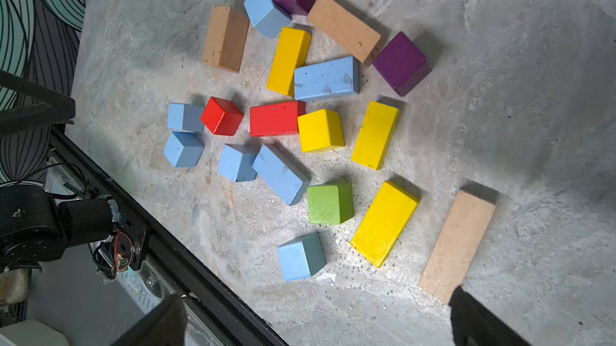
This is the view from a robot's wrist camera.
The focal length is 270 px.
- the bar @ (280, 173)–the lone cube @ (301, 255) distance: 7.5 cm
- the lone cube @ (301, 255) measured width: 4.2 cm
